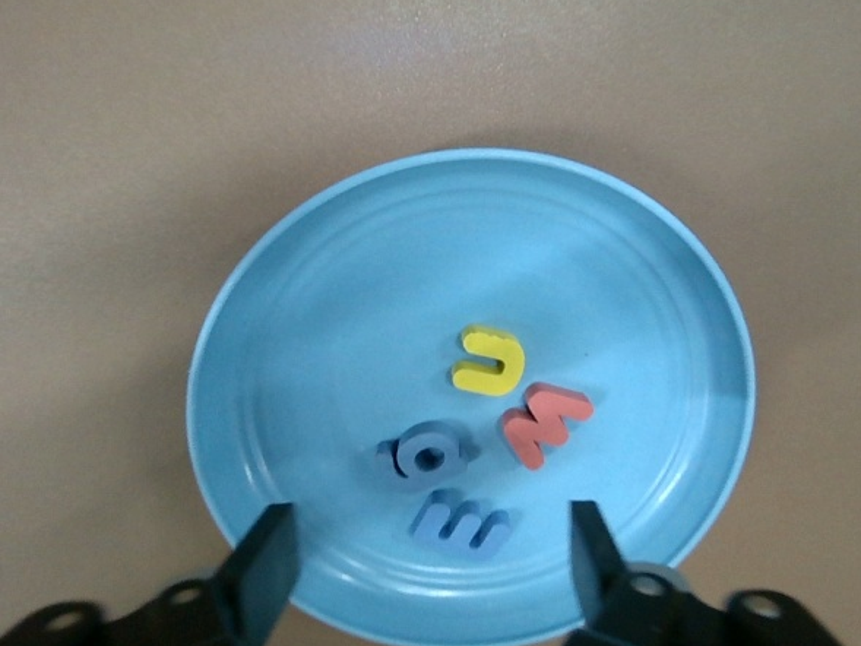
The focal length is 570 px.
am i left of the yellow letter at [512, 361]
yep
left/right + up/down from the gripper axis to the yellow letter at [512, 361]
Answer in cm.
To center the yellow letter at [512, 361] on the tool axis, the gripper moves 3 centimetres to the right and 4 centimetres up.
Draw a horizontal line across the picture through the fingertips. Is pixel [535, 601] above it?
Nope.
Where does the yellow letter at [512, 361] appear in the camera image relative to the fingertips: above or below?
In the camera image, the yellow letter at [512, 361] is above the fingertips.
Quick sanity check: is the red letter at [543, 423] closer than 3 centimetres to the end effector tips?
nope
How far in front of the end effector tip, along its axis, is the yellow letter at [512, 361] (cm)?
The remaining forward travel before the fingers are even with the yellow letter at [512, 361] is 5 centimetres.
